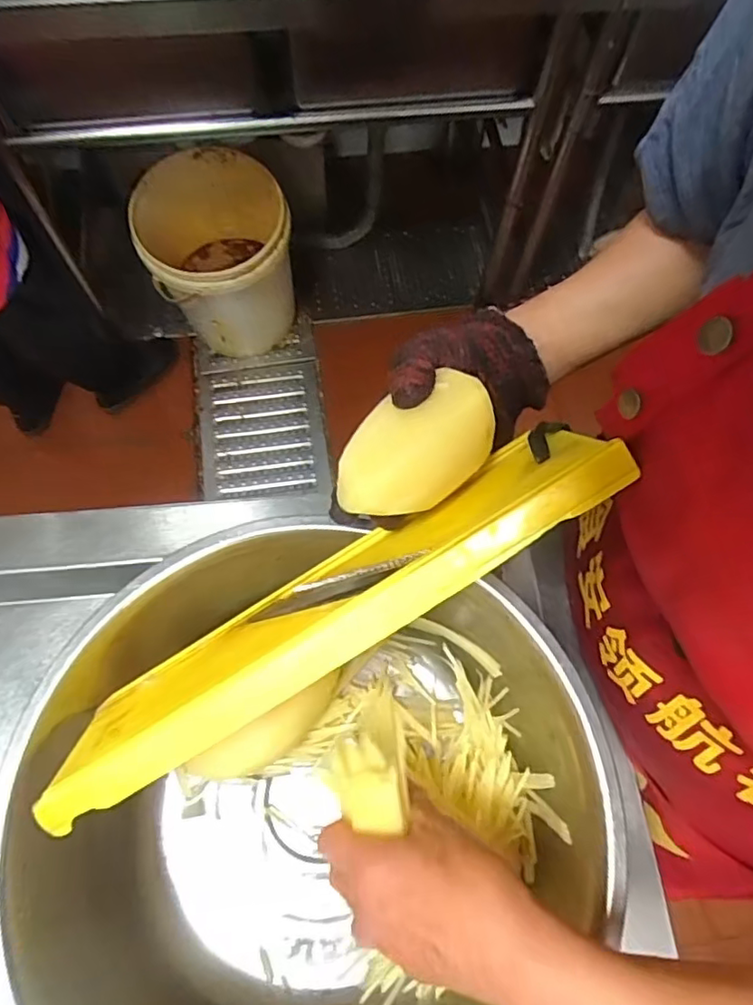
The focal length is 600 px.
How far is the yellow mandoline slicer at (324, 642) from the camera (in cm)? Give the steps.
Endpoints: (33, 813), (622, 440)
Real span ~ 38.2 cm
Span in the image = sqrt((622 - 33)**2 + (813 - 440)**2) = 697 px
Depth = focal length * real span / span in the image = 600 * 38.2 / 697 = 32.9 cm
